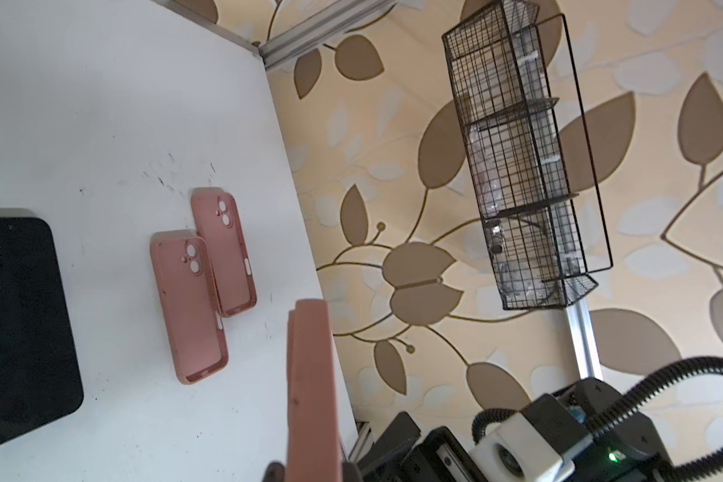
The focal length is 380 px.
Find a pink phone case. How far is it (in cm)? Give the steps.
Location: (178, 249)
Endpoints: (175, 231), (205, 376)
Span in pixels = √((205 - 175)² + (376 - 231)²) = 148 px
Real span ≈ 15.8 cm
Depth = focal length × real span / span in pixels = 380 × 15.8 / 148 = 40.6 cm
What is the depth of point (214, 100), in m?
0.550
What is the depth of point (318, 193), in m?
0.777
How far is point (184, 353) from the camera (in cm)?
41.3
